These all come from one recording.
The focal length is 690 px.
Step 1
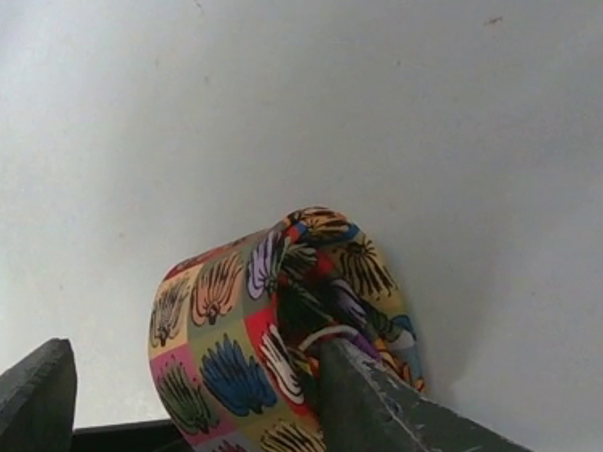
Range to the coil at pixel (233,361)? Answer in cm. approx. 15 centimetres
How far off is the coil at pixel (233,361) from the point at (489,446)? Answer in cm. approx. 7 centimetres
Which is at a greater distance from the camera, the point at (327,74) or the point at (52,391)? the point at (327,74)
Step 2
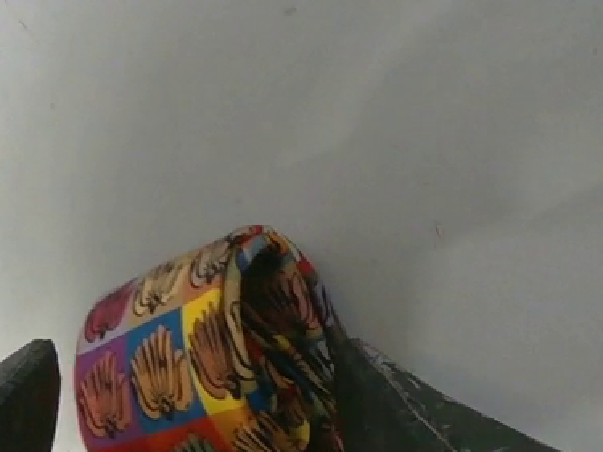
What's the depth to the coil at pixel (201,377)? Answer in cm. approx. 14 centimetres
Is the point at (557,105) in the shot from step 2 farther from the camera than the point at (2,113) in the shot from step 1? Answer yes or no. no
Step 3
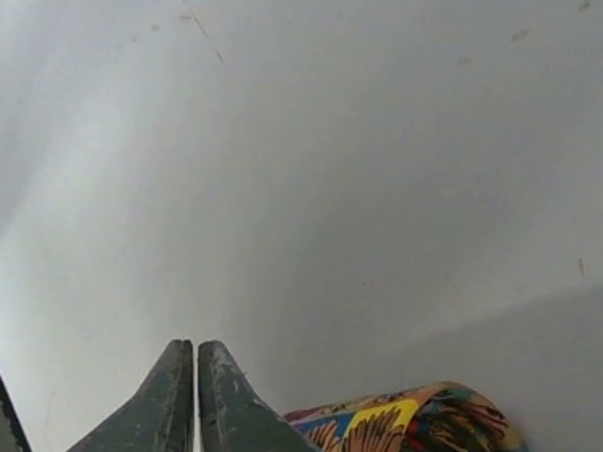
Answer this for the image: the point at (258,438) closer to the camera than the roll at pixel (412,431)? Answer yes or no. yes
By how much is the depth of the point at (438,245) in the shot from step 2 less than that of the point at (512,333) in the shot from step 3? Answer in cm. 3 centimetres
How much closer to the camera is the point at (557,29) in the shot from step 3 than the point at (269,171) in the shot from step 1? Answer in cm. 3 centimetres
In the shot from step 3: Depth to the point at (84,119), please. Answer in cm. approx. 32 centimetres
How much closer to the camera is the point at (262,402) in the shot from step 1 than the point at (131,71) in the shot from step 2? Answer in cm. 4 centimetres
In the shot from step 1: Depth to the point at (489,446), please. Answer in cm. approx. 9 centimetres
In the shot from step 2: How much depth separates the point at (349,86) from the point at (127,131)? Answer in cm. approx. 4 centimetres
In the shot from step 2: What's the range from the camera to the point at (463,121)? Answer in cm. approx. 14 centimetres
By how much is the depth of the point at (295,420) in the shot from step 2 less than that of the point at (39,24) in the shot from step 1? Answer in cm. 13 centimetres
